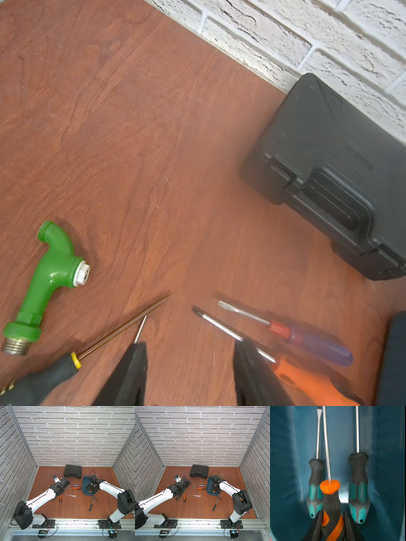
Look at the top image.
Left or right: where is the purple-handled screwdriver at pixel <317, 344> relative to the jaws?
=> right
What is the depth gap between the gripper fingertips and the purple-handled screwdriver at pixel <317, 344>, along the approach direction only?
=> around 5 inches
